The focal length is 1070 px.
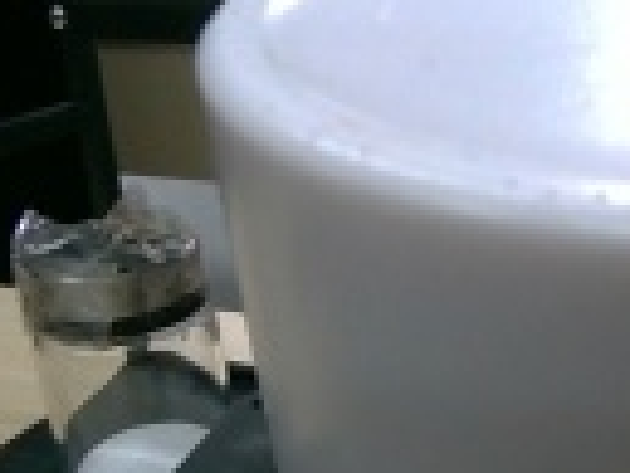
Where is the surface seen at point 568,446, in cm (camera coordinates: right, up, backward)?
(0.9, -0.8, -3.9)

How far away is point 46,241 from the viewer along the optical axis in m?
0.365

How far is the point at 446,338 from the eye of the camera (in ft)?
0.131

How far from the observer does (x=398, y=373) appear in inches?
1.67

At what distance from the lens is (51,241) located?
1.198ft

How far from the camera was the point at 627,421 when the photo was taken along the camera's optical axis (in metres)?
0.037

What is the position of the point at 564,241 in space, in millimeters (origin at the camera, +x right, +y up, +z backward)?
(8, 0, -36)

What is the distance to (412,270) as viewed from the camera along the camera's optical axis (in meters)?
0.040

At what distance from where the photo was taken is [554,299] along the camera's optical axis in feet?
0.120

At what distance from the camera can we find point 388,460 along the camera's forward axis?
0.150 ft

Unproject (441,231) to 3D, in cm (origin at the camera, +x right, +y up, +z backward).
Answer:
(0.5, 0.0, -3.8)

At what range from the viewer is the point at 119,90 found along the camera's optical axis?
2017 mm
